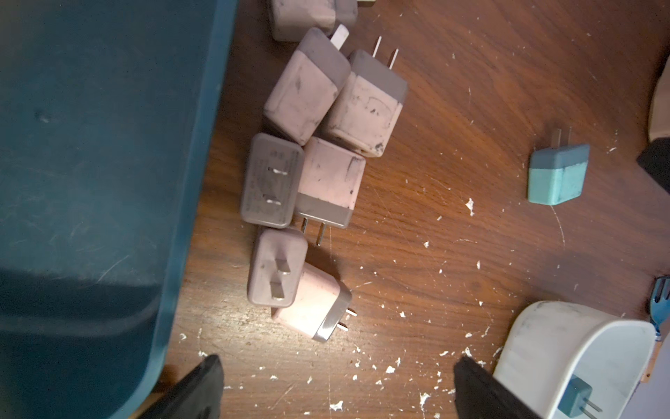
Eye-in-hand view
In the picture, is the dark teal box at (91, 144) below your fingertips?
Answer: no
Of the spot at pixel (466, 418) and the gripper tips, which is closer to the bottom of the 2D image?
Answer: the spot at pixel (466, 418)
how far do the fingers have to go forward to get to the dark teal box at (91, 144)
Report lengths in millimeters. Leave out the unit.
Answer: 65
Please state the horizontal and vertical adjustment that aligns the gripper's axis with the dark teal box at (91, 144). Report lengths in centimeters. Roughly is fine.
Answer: 13 to the left and 6 up
